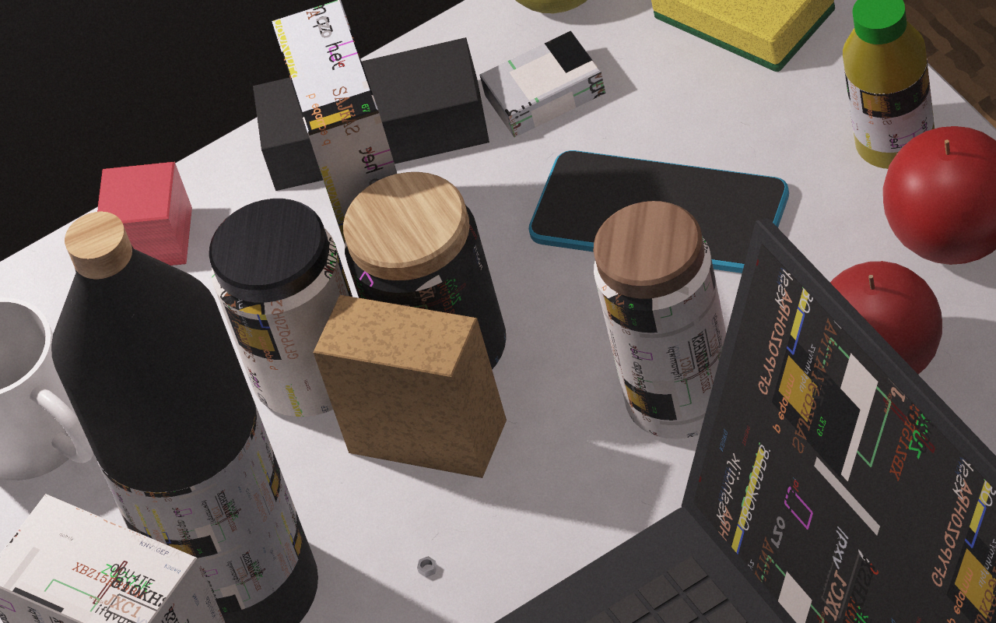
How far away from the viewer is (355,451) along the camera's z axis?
1.932m

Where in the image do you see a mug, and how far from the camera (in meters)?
(34,399), 1.915 meters

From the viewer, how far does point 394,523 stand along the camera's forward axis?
1.900 m

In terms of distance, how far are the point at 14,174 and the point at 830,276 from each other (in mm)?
660

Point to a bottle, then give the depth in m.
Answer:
[178, 424], 1.706 m

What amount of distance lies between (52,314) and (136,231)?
75 mm

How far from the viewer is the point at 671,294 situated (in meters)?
1.805

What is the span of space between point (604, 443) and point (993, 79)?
1.168 metres

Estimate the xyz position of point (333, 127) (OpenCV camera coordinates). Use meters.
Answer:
(-0.091, -0.102, 1.871)

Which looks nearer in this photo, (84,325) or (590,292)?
(84,325)

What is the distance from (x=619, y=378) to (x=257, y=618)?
24.3 centimetres

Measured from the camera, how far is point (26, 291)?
2059 millimetres

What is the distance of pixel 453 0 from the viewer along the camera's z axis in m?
2.464

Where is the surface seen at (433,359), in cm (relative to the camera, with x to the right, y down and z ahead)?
(-3.6, 2.6, 184.5)

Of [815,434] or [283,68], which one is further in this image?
[283,68]

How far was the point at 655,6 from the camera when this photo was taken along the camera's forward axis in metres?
2.097

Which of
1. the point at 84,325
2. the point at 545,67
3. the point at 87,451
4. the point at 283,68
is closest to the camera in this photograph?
the point at 84,325

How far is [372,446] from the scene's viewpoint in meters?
1.922

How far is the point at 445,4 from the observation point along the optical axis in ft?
8.079
